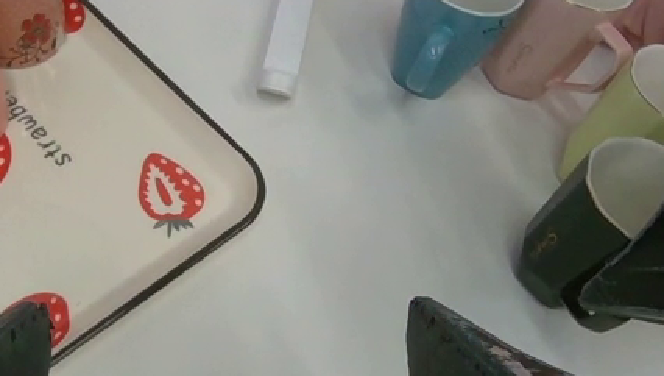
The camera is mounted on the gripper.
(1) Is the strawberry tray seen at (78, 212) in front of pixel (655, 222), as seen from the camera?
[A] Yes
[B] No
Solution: B
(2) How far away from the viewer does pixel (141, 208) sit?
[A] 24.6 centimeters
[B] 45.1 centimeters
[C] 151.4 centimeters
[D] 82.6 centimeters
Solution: B
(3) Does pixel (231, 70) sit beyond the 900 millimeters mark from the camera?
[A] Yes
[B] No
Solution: B
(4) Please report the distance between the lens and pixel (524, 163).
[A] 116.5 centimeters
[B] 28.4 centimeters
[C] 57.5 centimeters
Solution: C
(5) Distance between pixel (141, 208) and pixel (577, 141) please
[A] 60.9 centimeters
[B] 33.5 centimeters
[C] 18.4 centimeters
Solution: B
